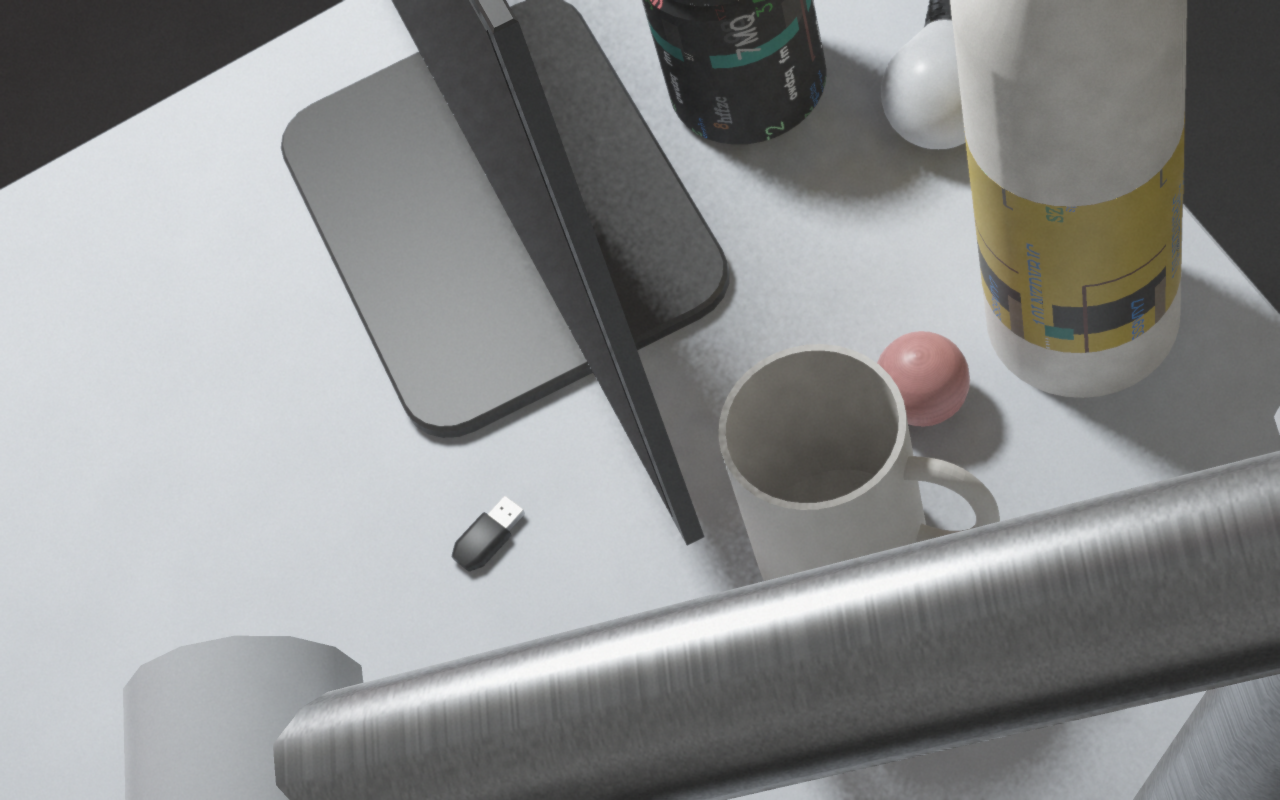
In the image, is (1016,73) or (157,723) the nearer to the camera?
(157,723)

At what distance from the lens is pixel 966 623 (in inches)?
20.52

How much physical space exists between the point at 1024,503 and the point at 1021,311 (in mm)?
88

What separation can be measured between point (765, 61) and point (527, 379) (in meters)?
0.187

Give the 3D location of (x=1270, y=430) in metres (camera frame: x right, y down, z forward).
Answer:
(0.278, 0.013, 1.056)

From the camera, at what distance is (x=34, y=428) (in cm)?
117.9

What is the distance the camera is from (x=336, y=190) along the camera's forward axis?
1.204 metres

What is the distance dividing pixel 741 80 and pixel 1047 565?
0.642 meters

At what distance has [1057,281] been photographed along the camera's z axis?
0.999 metres

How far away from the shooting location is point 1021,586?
0.520m

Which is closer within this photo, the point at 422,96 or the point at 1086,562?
the point at 1086,562

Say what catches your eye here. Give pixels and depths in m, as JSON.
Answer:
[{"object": "ball", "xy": [927, 376], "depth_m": 1.055}, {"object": "mug", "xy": [827, 452], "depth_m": 1.067}]

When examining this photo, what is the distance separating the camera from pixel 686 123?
1.185 meters

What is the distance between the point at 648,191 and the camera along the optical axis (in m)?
1.169

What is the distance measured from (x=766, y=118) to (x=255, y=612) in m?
0.339

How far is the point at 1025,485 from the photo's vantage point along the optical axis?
106.5 centimetres

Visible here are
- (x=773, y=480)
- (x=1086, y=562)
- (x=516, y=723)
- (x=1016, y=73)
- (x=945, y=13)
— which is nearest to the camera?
(x=1086, y=562)

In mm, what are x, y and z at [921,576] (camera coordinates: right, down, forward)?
(62, 39, 530)
